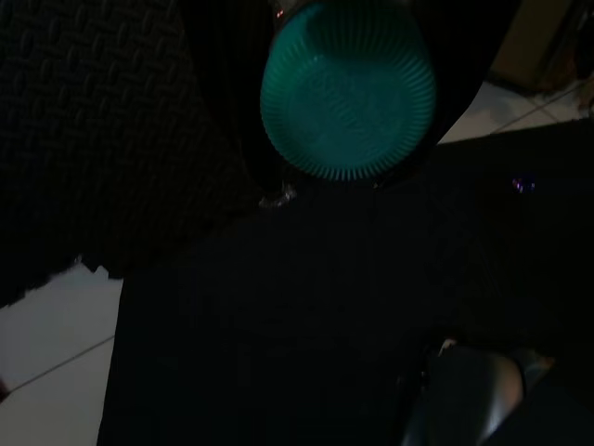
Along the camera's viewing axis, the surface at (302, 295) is 24.4 in out.
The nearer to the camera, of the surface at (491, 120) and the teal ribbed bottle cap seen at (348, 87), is the teal ribbed bottle cap seen at (348, 87).
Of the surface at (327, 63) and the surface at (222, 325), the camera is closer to the surface at (327, 63).
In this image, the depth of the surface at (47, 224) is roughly 24.4 in.
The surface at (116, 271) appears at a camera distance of 27.4 in.
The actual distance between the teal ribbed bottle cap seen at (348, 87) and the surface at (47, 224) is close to 27.7 in.
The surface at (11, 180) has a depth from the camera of 21.4 in.
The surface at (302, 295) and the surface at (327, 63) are 22.6 in apart.
